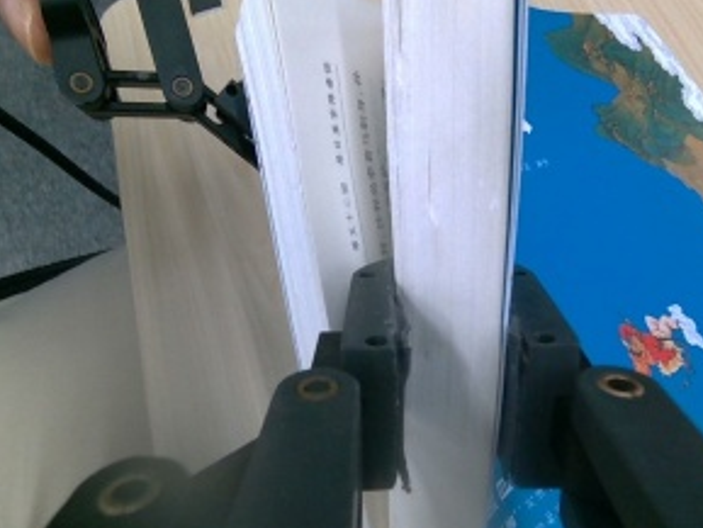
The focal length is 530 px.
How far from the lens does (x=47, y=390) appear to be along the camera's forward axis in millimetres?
341

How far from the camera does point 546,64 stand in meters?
0.286

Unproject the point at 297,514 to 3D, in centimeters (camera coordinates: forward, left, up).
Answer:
(5.1, 0.5, -2.4)

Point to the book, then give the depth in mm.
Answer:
(451, 164), 82 mm

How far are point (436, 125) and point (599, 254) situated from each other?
0.623ft

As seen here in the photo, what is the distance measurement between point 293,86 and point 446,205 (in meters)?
0.048

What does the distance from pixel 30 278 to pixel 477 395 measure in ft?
1.596

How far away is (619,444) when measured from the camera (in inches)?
2.31

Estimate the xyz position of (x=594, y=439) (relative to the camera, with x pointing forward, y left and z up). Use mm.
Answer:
(64, -31, -22)

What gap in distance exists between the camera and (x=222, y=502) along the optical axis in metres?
0.062

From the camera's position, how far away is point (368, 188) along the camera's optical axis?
128 millimetres

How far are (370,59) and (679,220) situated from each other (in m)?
0.199

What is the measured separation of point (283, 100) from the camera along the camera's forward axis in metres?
0.113

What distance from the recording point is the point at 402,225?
0.088 meters

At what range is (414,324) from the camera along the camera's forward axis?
92mm

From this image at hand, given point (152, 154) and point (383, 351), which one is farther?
point (152, 154)

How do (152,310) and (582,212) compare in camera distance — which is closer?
(582,212)

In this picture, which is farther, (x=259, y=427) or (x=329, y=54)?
(x=259, y=427)
